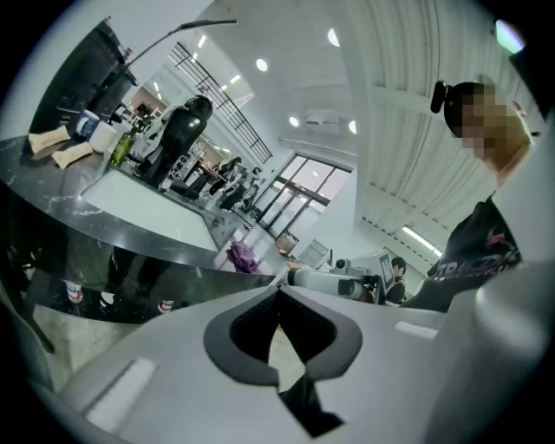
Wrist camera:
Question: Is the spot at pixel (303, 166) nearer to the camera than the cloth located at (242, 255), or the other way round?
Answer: The closer one is the cloth located at (242, 255).

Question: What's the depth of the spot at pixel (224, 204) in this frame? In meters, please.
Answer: Approximately 3.67 m.

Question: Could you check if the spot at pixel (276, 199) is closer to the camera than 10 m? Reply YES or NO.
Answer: YES

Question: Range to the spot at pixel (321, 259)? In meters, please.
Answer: I'd say 3.89 m.

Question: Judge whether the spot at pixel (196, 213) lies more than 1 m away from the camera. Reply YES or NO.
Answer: NO

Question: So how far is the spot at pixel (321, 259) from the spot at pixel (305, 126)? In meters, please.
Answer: Just about 5.35 m.

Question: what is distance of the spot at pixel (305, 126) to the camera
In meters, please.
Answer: It's roughly 4.80 m from the lens.

